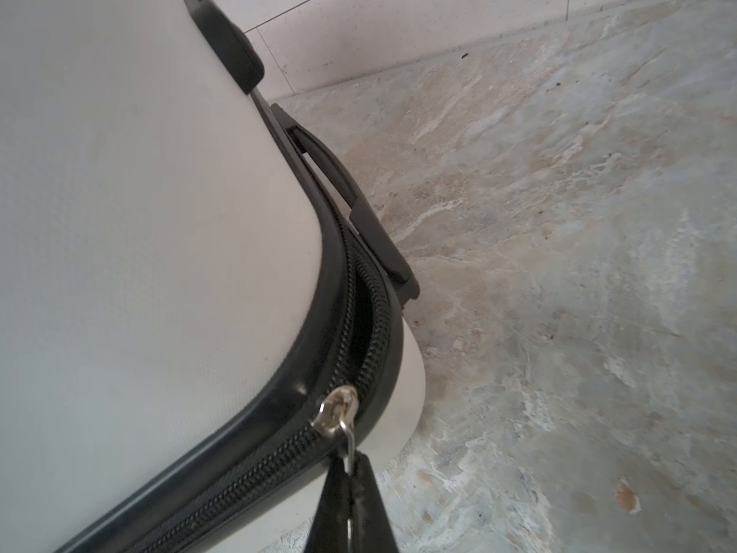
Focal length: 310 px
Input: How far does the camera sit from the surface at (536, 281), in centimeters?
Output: 19.4 centimeters.
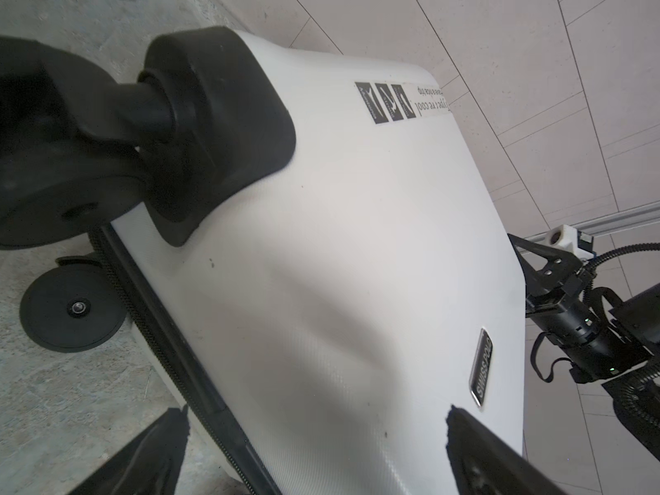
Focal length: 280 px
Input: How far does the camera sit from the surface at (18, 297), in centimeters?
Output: 19.1 centimeters.
